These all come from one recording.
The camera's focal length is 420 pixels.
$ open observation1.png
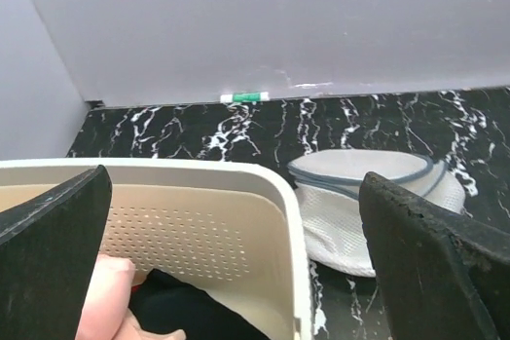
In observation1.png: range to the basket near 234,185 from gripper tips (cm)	17.0
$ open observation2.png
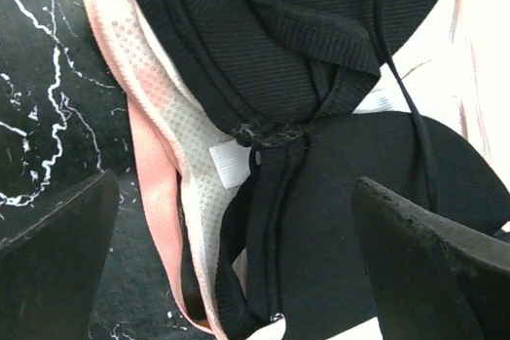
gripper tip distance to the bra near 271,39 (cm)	6.4
